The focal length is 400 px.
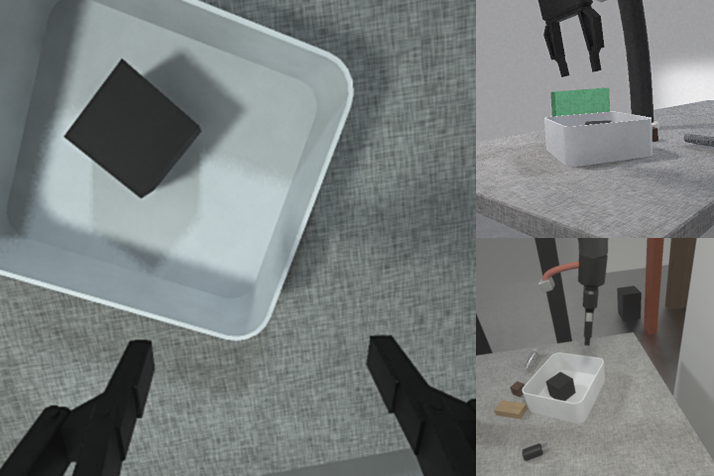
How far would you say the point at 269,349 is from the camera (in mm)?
324

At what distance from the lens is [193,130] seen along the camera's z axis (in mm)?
229

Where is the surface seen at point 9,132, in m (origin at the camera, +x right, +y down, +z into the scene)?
(-0.148, -0.069, 0.257)

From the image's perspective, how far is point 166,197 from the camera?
290 millimetres

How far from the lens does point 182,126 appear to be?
0.228 m

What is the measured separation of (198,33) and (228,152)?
0.078 meters

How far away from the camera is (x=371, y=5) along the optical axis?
0.276m

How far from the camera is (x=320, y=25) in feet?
0.906

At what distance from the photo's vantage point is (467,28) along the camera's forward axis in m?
0.283

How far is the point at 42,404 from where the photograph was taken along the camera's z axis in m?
0.321

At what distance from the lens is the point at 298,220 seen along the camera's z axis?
0.241 meters

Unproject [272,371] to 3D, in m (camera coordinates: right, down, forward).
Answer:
(0.029, 0.112, 0.328)

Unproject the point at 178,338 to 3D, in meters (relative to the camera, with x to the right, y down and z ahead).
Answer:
(-0.047, 0.081, 0.317)
